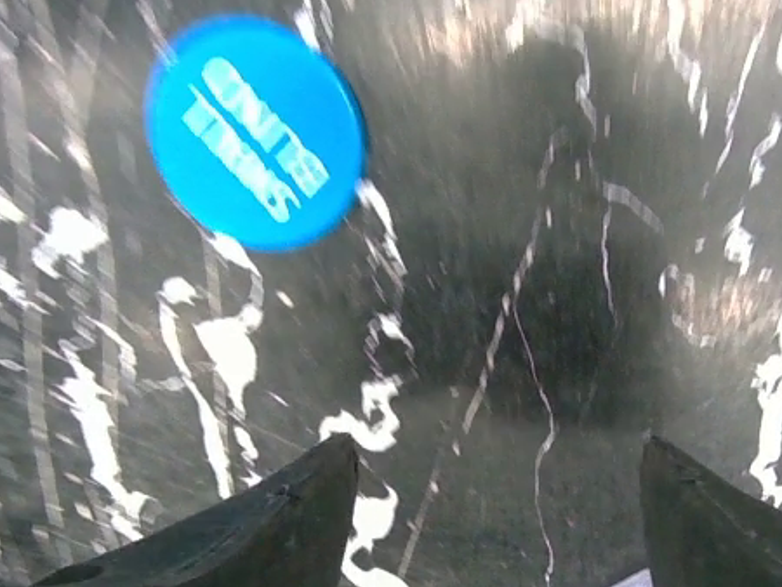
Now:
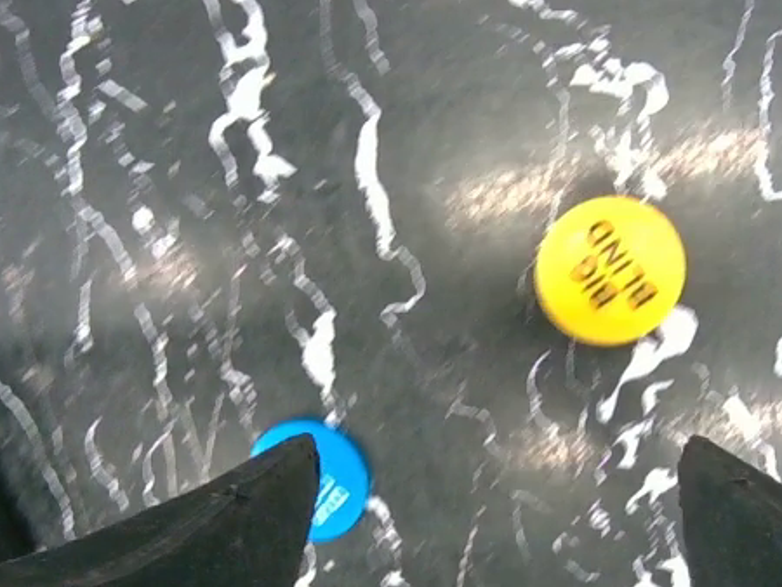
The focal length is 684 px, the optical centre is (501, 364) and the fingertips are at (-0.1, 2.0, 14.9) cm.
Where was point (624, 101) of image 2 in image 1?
out of view
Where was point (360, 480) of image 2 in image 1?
[350, 146]
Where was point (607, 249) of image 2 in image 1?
out of view
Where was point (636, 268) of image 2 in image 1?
out of view
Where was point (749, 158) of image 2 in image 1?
out of view
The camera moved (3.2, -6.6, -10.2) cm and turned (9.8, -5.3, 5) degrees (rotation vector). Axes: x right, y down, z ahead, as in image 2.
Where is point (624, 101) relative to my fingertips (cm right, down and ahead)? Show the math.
In image 1: out of view, so can't triangulate
Depth by eye ≈ 22.6 cm
Right of the camera = (x - centre x) · depth / focal length = (624 - 501) · 22.6 / 684 = 4.1 cm
Down from the camera = (y - centre y) · depth / focal length = (101 - 364) · 22.6 / 684 = -8.7 cm
From the fingertips = (right, down, depth) - fingertips = (4.1, -8.7, 22.6) - (-0.1, 2.0, 14.9) = (4.2, -10.7, 7.7) cm
Would closing now pinch that exact spot? no
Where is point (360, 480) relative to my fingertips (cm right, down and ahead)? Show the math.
In image 1: (350, 146)
Lens distortion: small
With the camera's turn undone = (350, 146) rotated by (-9.8, 5.3, -5) degrees = (407, 282)
Parallax in y = 282 - 480 = -198 px
Pixels from centre = 282 - 364 = -82 px
Depth = (focal length · move down - pixels from centre · move ahead) / parallax = (684 · (-6.6) - (-82) · (-10.2)) / (-198) = (-4514.4 - 836.4) / (-198) = -5350.8 / (-198) = 27.0 cm
Right of the camera = (x - centre x) · depth / focal length = (360 - 501) · 27.0 / 684 = -5.6 cm
Down from the camera = (y - centre y) · depth / focal length = (480 - 364) · 27.0 / 684 = 4.6 cm
From the fingertips = (right, down, depth) - fingertips = (-5.6, 4.6, 27.0) - (-0.1, 2.0, 14.9) = (-5.5, 2.6, 12.1) cm
Would closing now pinch that exact spot? no
